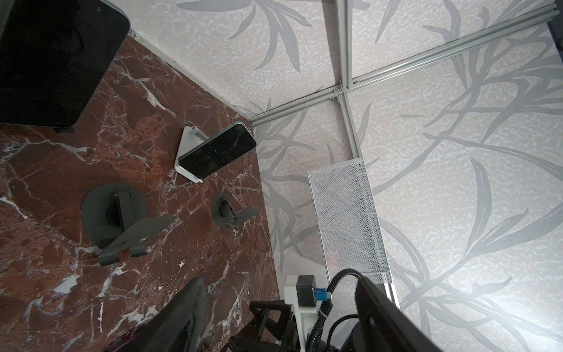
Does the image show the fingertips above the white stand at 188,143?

no

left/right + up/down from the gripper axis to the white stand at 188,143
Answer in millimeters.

195 to the left; 45 down

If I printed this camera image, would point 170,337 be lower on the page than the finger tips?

yes

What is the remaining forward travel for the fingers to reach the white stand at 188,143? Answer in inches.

13.9

